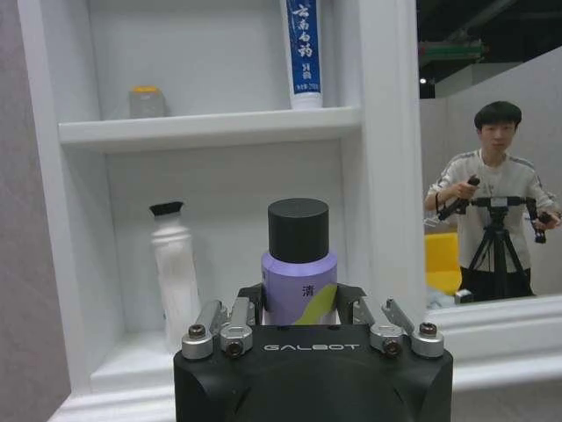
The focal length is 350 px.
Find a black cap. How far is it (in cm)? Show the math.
Position in the image: (167, 208)
Endpoints: (151, 211), (182, 206)
Size in the image = √((182 - 151)² + (211 - 206)²) = 31 px
True size ≈ 2.9 cm
Depth = focal length × true size / size in the image = 350 × 2.9 / 31 = 32.7 cm
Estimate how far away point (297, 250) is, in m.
0.186
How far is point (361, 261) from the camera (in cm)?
34.3
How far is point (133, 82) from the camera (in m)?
0.373
